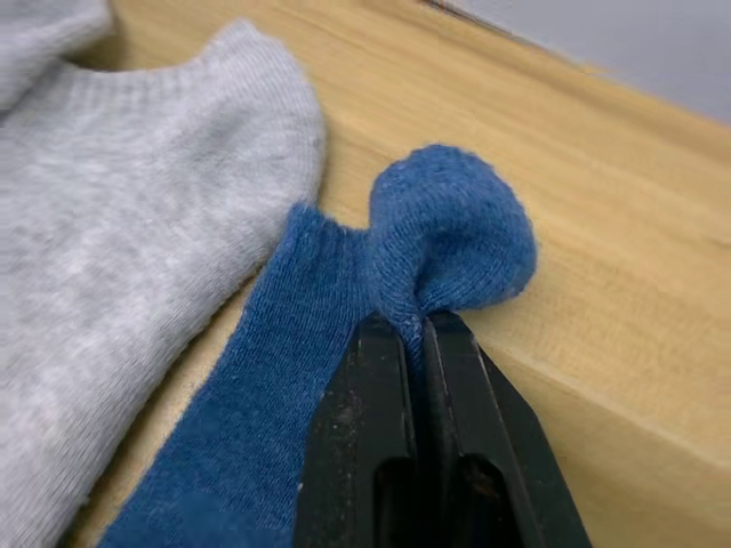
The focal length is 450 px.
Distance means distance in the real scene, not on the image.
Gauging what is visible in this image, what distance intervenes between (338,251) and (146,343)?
51 millimetres

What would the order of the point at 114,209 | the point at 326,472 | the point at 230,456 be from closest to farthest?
the point at 326,472 < the point at 230,456 < the point at 114,209

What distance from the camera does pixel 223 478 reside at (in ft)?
0.284

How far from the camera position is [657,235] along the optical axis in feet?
0.426

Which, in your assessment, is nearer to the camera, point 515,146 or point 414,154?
point 414,154

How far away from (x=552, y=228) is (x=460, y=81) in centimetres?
6.3

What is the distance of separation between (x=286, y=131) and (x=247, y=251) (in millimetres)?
40

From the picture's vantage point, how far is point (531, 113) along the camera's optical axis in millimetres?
150

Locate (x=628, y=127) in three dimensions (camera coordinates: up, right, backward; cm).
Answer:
(4.8, 8.7, -14.6)

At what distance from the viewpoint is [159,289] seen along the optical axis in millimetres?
111

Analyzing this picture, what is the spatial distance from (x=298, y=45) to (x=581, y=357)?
139mm

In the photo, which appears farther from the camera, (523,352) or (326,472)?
(523,352)

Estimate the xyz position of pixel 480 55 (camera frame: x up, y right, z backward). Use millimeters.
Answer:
(78, 41, -159)

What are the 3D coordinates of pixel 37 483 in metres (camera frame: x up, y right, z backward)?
(-0.044, -0.069, -0.092)

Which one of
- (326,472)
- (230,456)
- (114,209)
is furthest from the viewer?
(114,209)

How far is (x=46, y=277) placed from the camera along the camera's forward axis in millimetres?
113

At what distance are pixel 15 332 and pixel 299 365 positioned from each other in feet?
0.234

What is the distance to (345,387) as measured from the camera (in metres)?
0.072

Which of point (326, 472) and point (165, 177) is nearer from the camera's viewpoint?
point (326, 472)

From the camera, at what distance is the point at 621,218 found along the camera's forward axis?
133mm

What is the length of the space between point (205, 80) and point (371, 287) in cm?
9.5

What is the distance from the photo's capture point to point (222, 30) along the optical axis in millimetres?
162

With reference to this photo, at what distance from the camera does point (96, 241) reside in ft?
0.386
